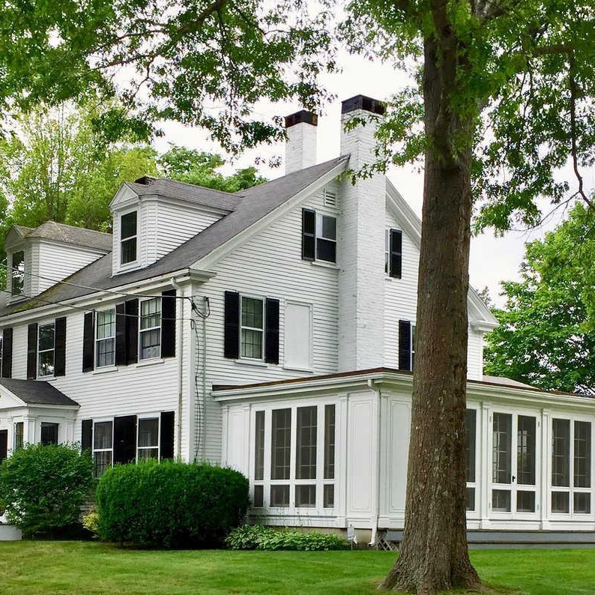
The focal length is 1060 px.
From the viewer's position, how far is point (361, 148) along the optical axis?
27.0 m

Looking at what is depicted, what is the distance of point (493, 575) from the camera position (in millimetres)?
14810

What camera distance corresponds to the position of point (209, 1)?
14753 mm

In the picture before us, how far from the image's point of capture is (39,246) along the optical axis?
30.6 meters

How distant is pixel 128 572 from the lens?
1515cm

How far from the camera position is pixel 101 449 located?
25.6 meters

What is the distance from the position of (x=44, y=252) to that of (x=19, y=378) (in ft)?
13.1

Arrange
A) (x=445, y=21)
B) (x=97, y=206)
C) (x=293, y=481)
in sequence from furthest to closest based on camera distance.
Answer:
(x=97, y=206) > (x=293, y=481) > (x=445, y=21)

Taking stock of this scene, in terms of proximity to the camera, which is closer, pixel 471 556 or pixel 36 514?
pixel 471 556

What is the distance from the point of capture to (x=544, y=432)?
22.7m

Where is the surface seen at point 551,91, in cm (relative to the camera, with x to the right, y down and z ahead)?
(366, -296, 1537)

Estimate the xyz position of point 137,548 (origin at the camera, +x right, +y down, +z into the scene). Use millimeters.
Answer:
(-3094, 4849, 20350)

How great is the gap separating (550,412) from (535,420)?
0.46 m

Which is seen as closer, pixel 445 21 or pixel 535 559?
pixel 445 21

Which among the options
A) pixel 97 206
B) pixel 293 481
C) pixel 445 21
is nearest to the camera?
pixel 445 21

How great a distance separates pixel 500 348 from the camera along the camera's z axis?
1906 inches

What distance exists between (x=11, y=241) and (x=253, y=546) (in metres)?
15.3

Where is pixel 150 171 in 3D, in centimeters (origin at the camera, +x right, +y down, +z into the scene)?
(-610, -523, 4380)

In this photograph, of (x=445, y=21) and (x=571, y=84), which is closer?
(x=445, y=21)

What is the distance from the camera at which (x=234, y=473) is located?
2159cm

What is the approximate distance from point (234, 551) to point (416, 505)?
259 inches

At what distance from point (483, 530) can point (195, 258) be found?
339 inches

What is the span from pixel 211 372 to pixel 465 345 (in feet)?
35.7
